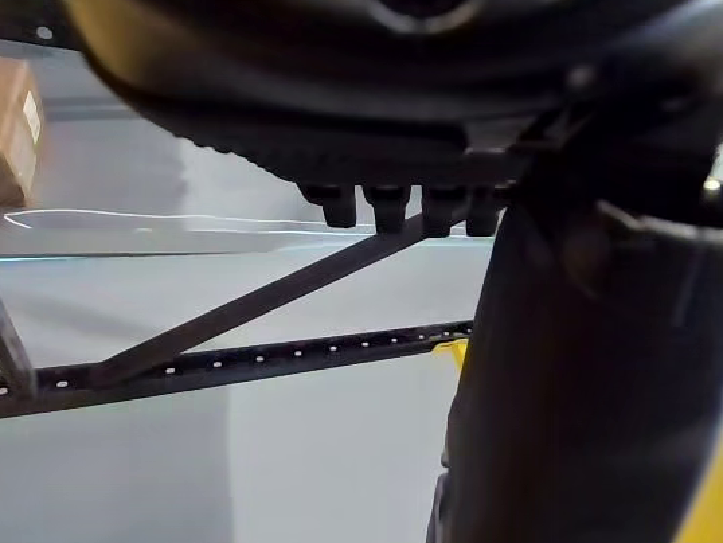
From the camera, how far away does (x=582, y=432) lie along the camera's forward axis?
0.166 feet

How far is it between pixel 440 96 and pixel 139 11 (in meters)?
0.03

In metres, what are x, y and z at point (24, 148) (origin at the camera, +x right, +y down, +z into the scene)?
(-0.817, -0.299, 1.073)

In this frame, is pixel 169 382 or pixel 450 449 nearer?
pixel 450 449

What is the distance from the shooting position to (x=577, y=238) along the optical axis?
0.05 metres

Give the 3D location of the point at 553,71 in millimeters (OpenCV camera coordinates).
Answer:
(22, -23, 45)

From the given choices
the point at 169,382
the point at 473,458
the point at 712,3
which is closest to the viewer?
the point at 712,3

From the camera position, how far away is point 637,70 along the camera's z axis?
0.04 m

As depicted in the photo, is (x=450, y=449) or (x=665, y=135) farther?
(x=450, y=449)

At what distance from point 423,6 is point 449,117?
1.3 cm

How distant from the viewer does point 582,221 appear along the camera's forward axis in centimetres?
4.7

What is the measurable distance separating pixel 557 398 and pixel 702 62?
45 mm

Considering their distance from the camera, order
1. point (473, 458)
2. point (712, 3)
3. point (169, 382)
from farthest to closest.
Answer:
point (169, 382) → point (473, 458) → point (712, 3)

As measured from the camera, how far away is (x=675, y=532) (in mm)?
52

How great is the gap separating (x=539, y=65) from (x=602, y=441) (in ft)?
0.16

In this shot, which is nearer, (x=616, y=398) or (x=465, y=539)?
(x=616, y=398)

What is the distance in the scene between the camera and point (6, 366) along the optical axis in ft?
1.46

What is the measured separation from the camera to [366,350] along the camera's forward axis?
2.267ft

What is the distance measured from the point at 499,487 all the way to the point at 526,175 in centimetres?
4.9

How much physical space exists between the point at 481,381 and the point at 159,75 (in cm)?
6.1

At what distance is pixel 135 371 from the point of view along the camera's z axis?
1.764ft

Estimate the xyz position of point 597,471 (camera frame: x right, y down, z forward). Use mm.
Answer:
(32, 28, 51)

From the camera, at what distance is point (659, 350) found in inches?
1.76
